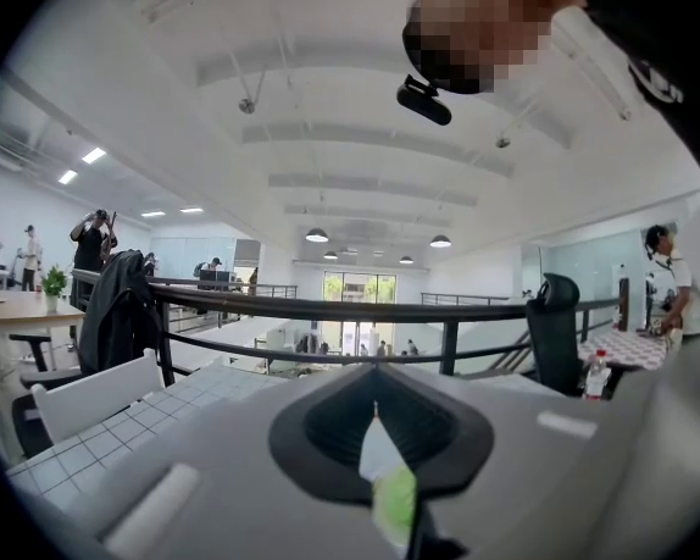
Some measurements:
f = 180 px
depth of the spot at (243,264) 153.3 in
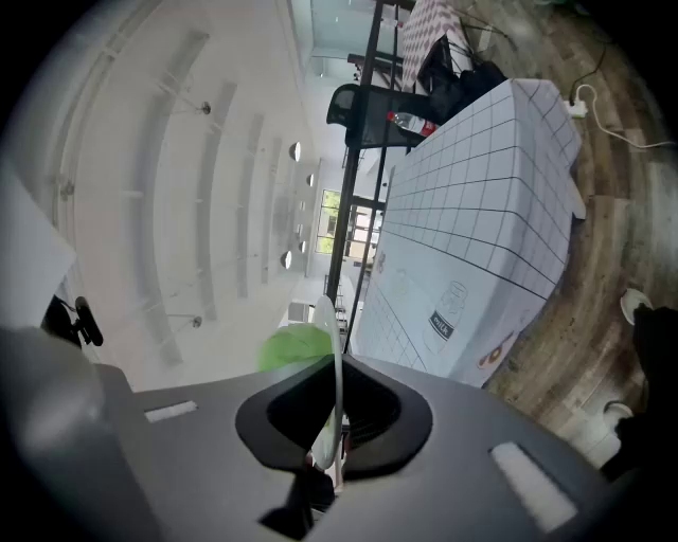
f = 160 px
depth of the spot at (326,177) 183.2 in
